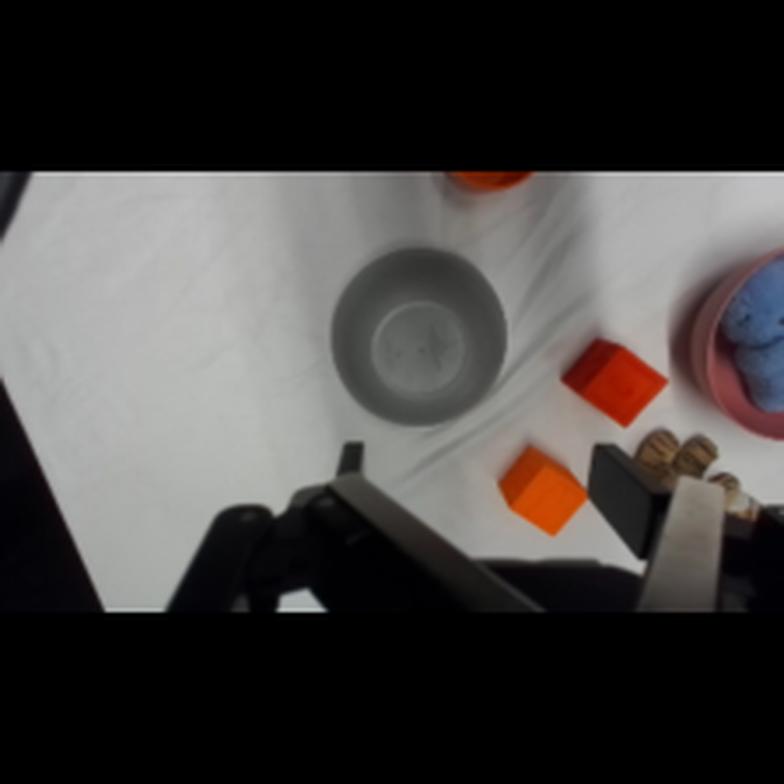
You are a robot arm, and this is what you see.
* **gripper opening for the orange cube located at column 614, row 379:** 7.2 centimeters
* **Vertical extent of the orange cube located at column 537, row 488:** 5.4 centimeters
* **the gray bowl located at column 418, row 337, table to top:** 6.5 centimeters
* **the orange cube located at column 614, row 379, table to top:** 5.0 centimeters
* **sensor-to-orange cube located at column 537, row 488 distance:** 40.9 centimeters
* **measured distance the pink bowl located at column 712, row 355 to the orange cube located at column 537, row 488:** 19.5 centimeters
